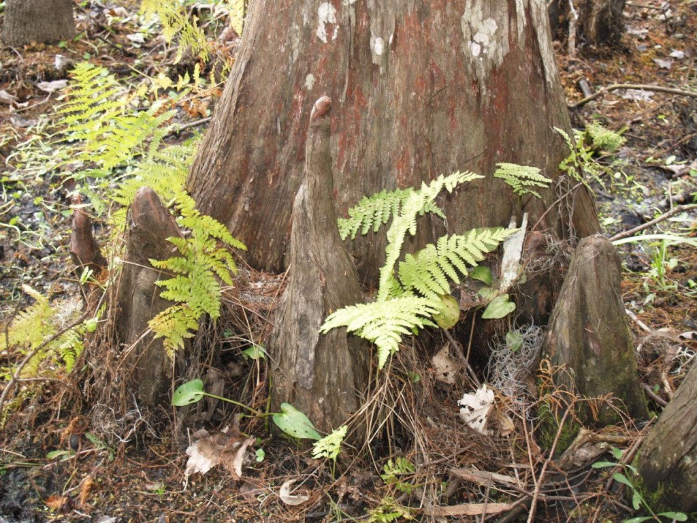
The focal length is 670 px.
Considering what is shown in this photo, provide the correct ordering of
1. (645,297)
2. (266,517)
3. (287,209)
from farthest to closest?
(645,297) → (287,209) → (266,517)

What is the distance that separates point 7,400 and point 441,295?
219 cm

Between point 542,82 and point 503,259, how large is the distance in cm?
91

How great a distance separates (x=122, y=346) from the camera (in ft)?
10.3

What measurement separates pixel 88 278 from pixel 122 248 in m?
0.22

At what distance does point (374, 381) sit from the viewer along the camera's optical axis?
2.98 metres

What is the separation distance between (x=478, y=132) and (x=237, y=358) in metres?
1.58

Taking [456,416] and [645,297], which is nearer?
[456,416]

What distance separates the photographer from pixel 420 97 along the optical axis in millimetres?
3141

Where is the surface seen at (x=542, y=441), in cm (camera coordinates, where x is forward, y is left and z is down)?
(298, -86, 80)

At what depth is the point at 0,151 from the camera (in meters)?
5.35

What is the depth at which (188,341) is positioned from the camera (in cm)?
311

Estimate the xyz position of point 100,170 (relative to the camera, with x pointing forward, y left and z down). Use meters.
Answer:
(3.42, 1.26, -0.46)

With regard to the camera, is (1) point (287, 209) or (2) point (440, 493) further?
(1) point (287, 209)

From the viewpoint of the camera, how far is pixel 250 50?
3.28m

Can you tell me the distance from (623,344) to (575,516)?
75 centimetres

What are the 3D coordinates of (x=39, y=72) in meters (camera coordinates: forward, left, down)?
(6.09, 2.79, -1.71)

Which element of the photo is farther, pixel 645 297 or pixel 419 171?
pixel 645 297

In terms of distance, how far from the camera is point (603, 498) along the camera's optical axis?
2752 mm

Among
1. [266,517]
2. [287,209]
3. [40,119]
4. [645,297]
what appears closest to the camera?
[266,517]

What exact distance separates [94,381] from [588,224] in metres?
2.63

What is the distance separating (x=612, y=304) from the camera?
2836mm

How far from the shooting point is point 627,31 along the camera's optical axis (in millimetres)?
6652
